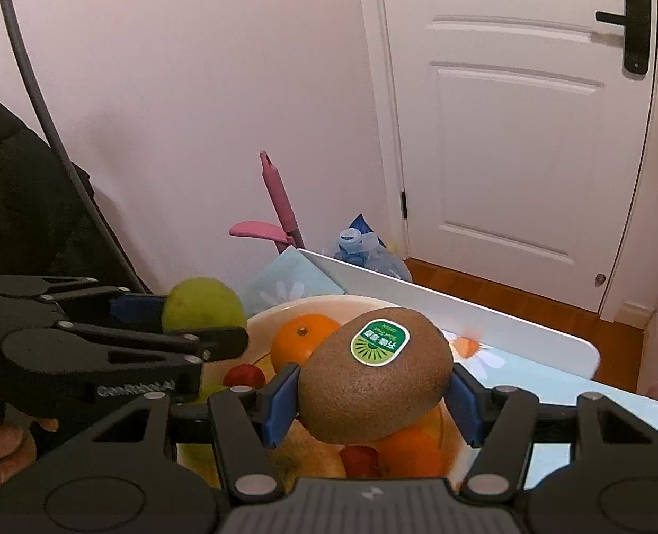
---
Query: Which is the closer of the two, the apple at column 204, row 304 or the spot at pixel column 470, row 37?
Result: apple at column 204, row 304
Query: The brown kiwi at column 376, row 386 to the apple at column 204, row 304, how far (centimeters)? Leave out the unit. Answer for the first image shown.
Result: 13.1
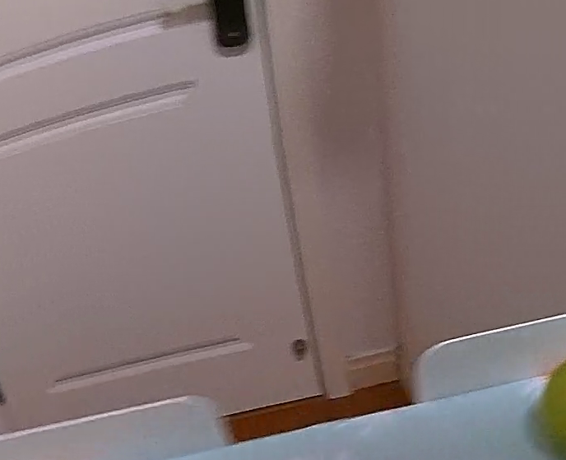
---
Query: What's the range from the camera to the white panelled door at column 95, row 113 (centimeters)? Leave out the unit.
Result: 109.5
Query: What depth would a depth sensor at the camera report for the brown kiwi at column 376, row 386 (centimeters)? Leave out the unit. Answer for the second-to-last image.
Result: 11.5
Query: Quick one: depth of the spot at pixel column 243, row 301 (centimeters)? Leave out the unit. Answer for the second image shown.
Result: 129.6
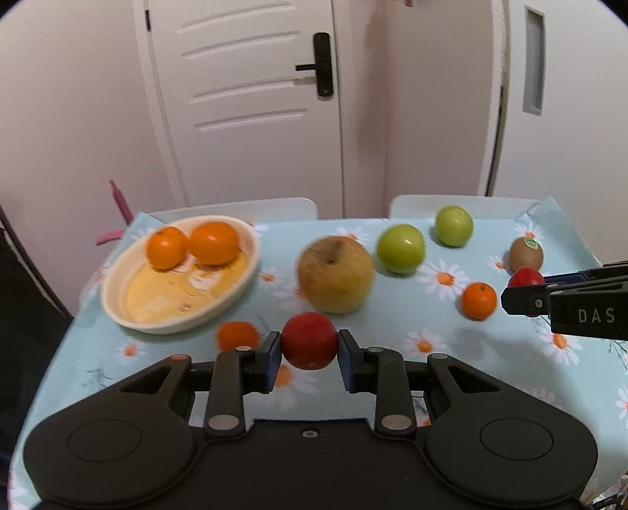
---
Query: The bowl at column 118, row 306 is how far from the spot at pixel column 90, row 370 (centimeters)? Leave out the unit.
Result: 8.3
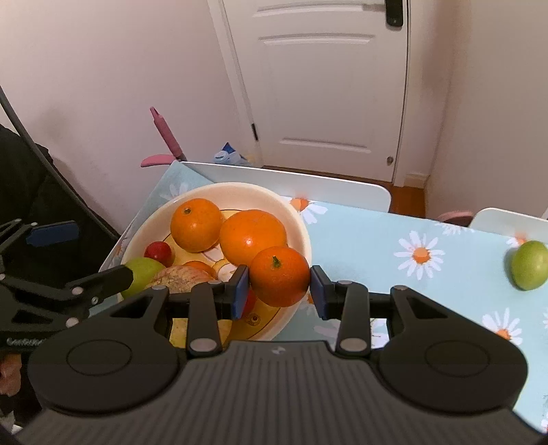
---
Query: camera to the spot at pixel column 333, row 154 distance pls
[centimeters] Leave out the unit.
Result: 131.2
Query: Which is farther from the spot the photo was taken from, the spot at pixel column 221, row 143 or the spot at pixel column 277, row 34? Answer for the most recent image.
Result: spot at pixel column 221, row 143
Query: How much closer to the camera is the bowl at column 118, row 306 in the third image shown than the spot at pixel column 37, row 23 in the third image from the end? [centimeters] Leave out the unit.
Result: 73.0
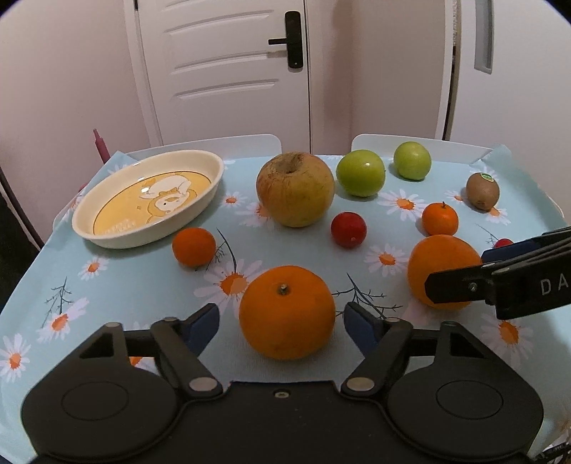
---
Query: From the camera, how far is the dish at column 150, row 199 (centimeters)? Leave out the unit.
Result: 31.1
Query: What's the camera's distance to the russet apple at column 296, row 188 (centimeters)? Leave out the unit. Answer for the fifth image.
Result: 21.7
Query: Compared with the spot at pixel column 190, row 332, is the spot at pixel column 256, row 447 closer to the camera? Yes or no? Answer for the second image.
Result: yes
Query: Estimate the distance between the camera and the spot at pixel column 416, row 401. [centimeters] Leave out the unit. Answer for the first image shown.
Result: 11.7
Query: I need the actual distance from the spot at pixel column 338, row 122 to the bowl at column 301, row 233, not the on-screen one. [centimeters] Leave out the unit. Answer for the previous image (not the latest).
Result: 105.4
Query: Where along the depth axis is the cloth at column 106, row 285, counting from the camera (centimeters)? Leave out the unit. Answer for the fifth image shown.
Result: 21.2
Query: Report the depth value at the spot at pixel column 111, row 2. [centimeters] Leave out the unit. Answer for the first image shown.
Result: 49.7
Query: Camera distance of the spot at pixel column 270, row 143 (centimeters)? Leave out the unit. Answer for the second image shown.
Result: 115.5
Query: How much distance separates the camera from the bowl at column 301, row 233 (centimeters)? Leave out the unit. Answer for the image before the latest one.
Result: 23.1
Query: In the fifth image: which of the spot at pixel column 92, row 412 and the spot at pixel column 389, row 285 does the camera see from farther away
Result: spot at pixel column 389, row 285
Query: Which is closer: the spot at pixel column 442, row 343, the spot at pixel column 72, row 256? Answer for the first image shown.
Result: spot at pixel column 442, row 343
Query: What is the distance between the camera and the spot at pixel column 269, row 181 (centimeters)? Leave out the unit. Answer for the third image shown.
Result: 128.4
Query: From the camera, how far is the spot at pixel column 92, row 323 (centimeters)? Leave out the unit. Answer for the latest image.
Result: 18.0
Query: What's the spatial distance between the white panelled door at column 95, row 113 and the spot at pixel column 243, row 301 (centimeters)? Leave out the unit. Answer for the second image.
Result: 49.8
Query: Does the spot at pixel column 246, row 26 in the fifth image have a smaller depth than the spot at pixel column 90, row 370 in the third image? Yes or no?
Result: no
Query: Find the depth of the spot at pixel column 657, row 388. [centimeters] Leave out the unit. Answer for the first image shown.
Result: 46.5
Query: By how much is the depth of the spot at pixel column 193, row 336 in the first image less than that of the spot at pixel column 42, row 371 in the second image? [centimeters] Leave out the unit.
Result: 112.6
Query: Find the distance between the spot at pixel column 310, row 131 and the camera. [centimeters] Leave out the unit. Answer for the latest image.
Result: 118.4
